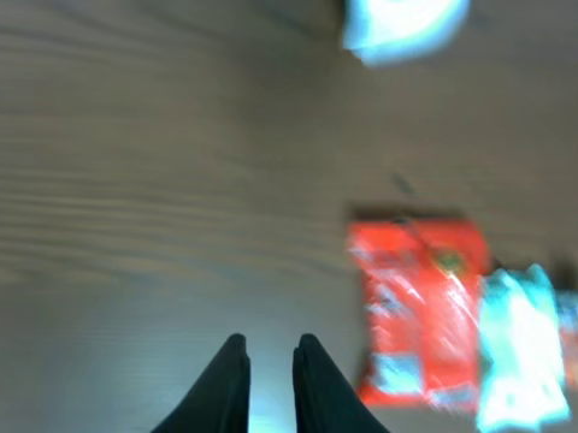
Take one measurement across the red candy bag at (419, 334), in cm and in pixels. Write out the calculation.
Physical size ~ 15.6 cm
Opposite edges: (419, 221), (419, 403)
Apparent size = 403 - 221 = 182 px
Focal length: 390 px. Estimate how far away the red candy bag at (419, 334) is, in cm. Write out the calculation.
Distance from the camera = focal length * physical size / apparent size = 390 * 15.6 / 182 = 33.4 cm
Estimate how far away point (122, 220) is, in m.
0.33
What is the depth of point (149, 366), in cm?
32.6
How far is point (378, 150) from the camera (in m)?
0.36
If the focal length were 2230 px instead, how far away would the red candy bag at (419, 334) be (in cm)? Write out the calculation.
Distance from the camera = focal length * physical size / apparent size = 2230 * 15.6 / 182 = 191.1 cm
